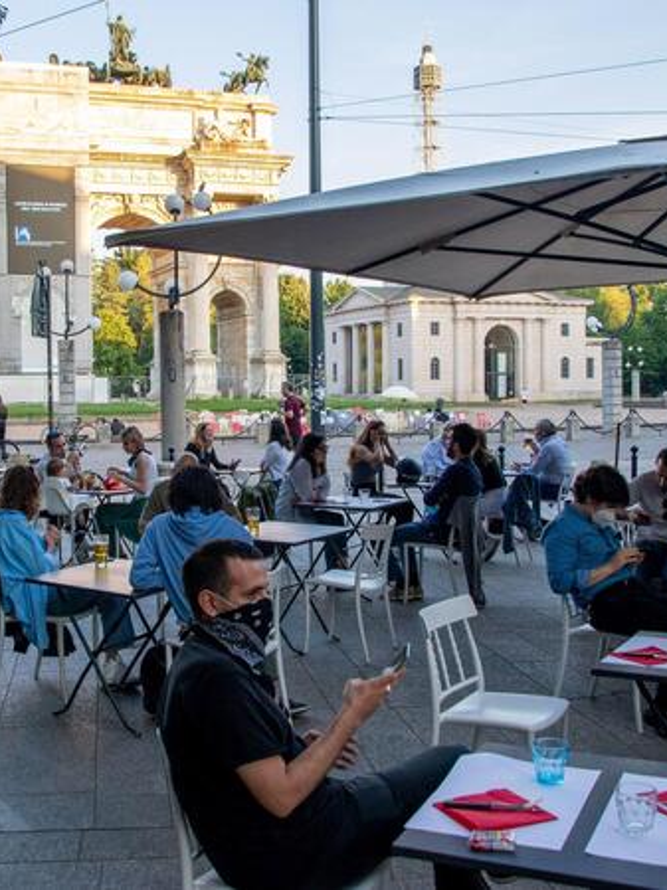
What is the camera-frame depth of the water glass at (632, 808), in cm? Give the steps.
Opposite edges: (637, 787), (637, 836)
Actual size across the view ≈ 12.1 cm
Apparent size = 836 - 787 = 49 px
Focal length ≈ 1120 px
Depth = focal length × actual size / apparent size = 1120 × 12.1 / 49 = 276.6 cm
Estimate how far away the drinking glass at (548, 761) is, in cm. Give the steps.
Opposite edges: (550, 737), (550, 786)
Actual size across the view ≈ 14.0 cm
Apparent size = 786 - 737 = 49 px
Depth = focal length × actual size / apparent size = 1120 × 14.0 / 49 = 320.0 cm
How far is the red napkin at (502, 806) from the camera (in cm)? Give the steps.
Opposite edges: (434, 804), (556, 818)
Actual size across the view ≈ 32.0 cm
Apparent size = √((556 - 434)² + (818 - 804)²) = 123 px
Depth = focal length × actual size / apparent size = 1120 × 32.0 / 123 = 291.4 cm
